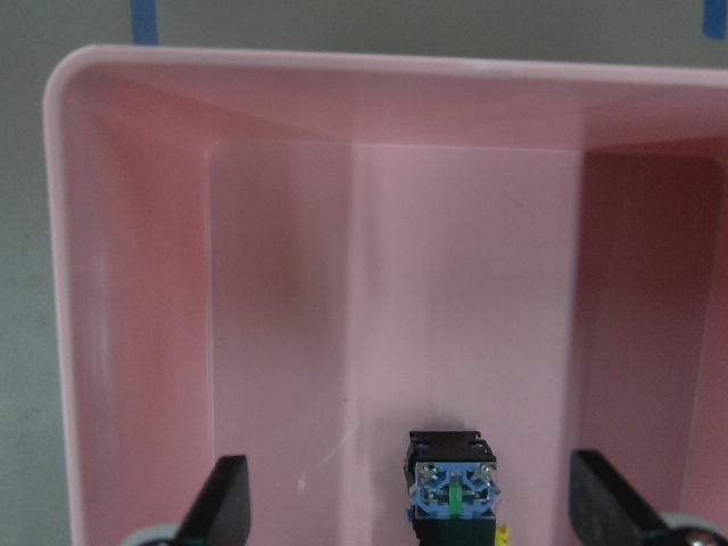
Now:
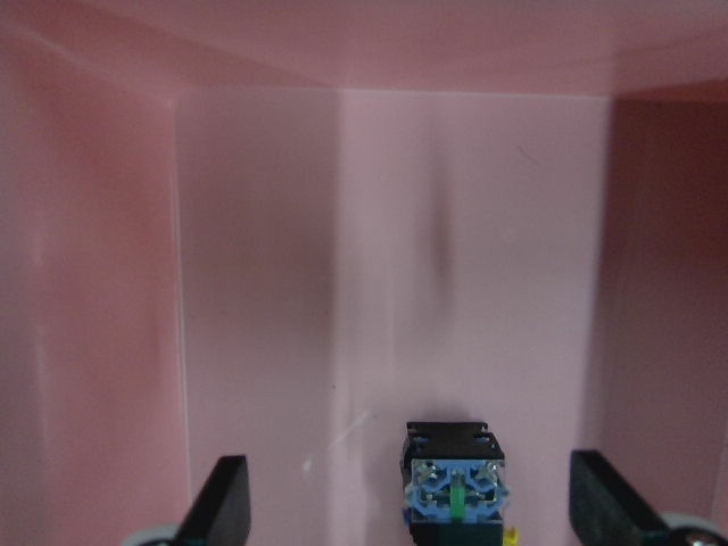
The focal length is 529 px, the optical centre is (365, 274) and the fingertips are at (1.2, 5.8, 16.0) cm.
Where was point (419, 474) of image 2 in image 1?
[422, 476]
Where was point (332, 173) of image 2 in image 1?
[344, 213]
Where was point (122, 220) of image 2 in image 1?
[167, 251]
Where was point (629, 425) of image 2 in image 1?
[605, 433]
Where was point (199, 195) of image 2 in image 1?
[228, 230]
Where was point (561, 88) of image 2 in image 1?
[539, 144]
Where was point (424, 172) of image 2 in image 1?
[423, 213]
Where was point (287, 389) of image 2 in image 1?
[303, 402]
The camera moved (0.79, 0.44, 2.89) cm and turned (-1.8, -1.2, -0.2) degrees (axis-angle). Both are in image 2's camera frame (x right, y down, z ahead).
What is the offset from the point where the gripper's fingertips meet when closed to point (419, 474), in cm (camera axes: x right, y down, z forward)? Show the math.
Same point in image 1: (422, 476)
Lens distortion: small
Corrected for the turn = (422, 476) rotated by (1.8, 1.2, 0.2) degrees = (432, 458)
Disparity in y = 458 − 474 = -16 px
Pixels from centre = 458 − 274 = 184 px
Depth = (focal length × move down − pixels from centre × move ahead) / disparity = (529 × 0.44 − 184 × 2.89) / (-16) = (232.76 − 531.76) / (-16) = -299 / (-16) = 18.7 cm
Right of the camera = (x − centre x) × depth / focal length = (419 − 365) × 18.7 / 529 = 1.9 cm
Down from the camera = (y − centre y) × depth / focal length = (474 − 274) × 18.7 / 529 = 7.1 cm
From the fingertips = (right, down, depth) − fingertips = (1.9, 7.1, 18.7) − (1.2, 5.8, 16.0) = (0.7, 1.3, 2.7) cm
Between the fingers? no
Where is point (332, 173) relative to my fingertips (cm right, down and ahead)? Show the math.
Same point in image 1: (344, 213)
Lens distortion: small
Corrected for the turn = (344, 213) rotated by (1.8, 1.2, 0.2) degrees = (355, 196)
Disparity in x = 355 − 332 = 23 px
Pixels from centre = 355 − 365 = -10 px
Depth = (focal length × move right − pixels from centre × move ahead) / disparity = (529 × 0.79 − (-10) × 2.89) / 23 = (417.91 − (-28.9)) / 23 = 446.81 / 23 = 19.4 cm
Right of the camera = (x − centre x) × depth / focal length = (332 − 365) × 19.4 / 529 = -1.2 cm
Down from the camera = (y − centre y) × depth / focal length = (173 − 274) × 19.4 / 529 = -3.7 cm
From the fingertips = (right, down, depth) − fingertips = (-1.2, -3.7, 19.4) − (1.2, 5.8, 16.0) = (-2.4, -9.5, 3.4) cm
Between the fingers? no
